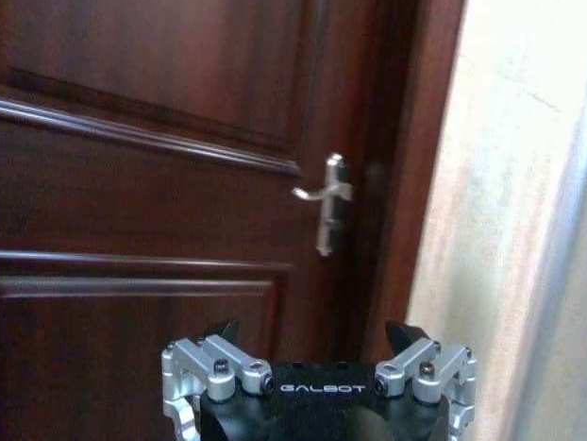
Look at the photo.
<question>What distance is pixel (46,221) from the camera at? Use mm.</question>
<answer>408 mm</answer>
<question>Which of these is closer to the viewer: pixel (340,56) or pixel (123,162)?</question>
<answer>pixel (123,162)</answer>
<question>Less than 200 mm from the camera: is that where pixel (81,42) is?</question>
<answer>no</answer>
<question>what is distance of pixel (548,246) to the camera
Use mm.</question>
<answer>787 mm</answer>
